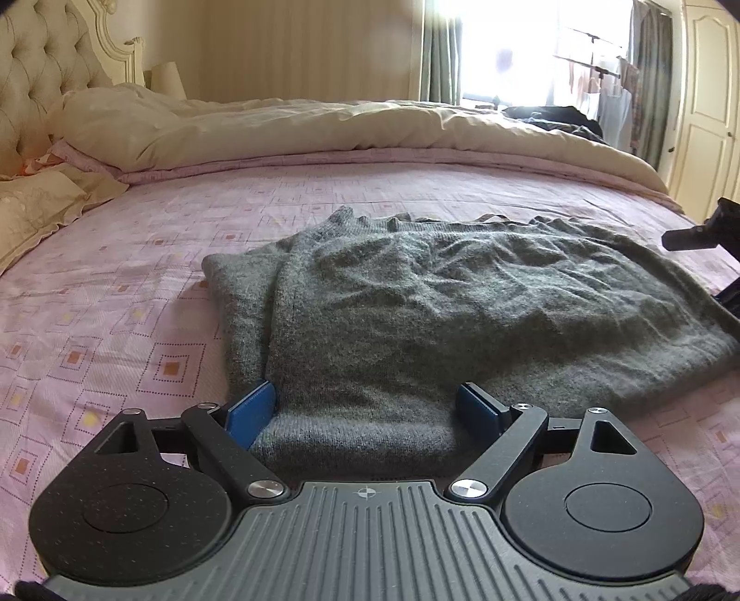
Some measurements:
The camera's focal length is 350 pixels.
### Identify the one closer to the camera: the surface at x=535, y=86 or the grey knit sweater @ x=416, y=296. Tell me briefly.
The grey knit sweater @ x=416, y=296 sits closer.

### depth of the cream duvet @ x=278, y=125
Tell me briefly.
That's 54.7 centimetres.

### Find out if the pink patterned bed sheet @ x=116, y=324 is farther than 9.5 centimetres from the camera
Yes

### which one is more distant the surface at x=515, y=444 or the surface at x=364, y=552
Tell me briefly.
The surface at x=515, y=444, it's more distant.

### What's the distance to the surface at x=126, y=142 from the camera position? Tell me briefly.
Looks like 50.1 centimetres.

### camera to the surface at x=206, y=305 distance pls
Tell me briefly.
The depth is 20.5 centimetres.

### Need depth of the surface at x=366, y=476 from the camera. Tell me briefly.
The camera is 11.7 centimetres from the surface at x=366, y=476.

